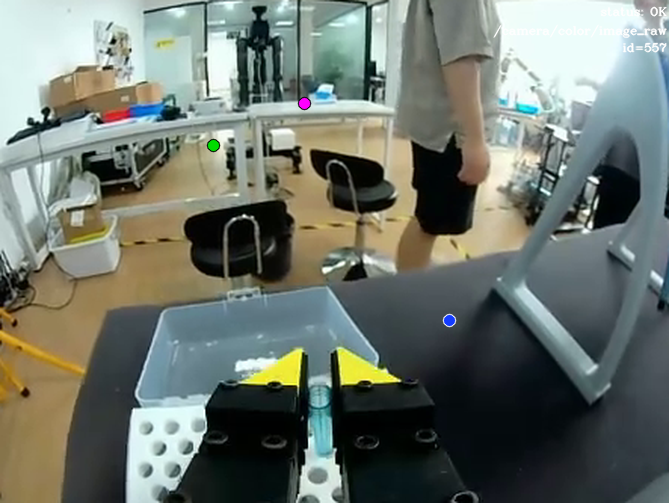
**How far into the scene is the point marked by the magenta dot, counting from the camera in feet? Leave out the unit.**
6

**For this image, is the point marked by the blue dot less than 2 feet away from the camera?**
Yes.

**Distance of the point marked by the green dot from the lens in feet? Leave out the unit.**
12

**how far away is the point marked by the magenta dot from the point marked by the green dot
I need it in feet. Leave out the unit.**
8

